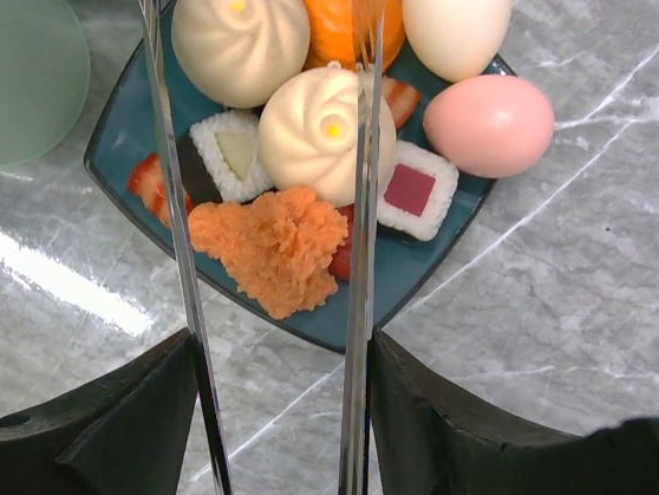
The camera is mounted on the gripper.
The pink egg is positioned to the gripper's right.
Of the beige bun and the teal plate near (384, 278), the manipulator's fingertips sit nearer to the beige bun.
The gap from the gripper tips to the orange chunk is around 4.9 cm.
The pink egg lies ahead of the gripper tips, along the gripper axis, by 10.8 cm.
